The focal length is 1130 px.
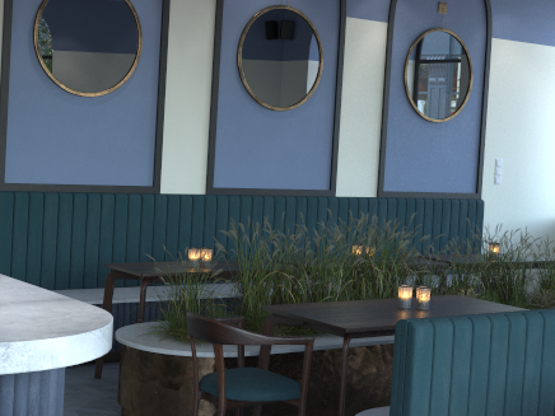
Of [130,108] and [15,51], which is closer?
[15,51]

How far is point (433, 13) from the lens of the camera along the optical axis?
10128 millimetres

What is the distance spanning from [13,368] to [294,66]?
6625mm

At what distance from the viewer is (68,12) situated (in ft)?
26.4

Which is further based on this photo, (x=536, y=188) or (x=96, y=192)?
(x=536, y=188)

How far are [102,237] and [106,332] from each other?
5190 mm

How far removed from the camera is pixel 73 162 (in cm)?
817

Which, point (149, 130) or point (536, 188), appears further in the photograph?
point (536, 188)

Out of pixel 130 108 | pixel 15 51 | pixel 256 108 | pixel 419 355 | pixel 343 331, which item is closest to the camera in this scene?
pixel 419 355

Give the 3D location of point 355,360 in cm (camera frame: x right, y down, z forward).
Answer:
(46, 90, 664)

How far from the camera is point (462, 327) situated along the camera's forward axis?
4593 mm

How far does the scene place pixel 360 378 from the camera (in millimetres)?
6673

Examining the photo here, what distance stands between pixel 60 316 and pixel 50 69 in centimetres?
500

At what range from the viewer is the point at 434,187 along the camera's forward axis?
10320 mm

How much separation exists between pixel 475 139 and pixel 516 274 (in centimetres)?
281

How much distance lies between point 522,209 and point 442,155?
124 cm

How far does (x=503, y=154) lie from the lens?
35.5 ft

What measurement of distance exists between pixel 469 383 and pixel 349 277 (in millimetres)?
2343

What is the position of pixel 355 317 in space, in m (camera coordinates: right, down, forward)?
(0.40, 0.55, 5.72)

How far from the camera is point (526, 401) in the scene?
191 inches

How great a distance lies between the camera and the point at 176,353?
6.04m

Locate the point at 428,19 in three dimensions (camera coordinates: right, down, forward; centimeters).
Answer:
(136, -169, 1010)

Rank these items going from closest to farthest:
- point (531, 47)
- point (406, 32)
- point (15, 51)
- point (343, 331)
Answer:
1. point (343, 331)
2. point (15, 51)
3. point (406, 32)
4. point (531, 47)
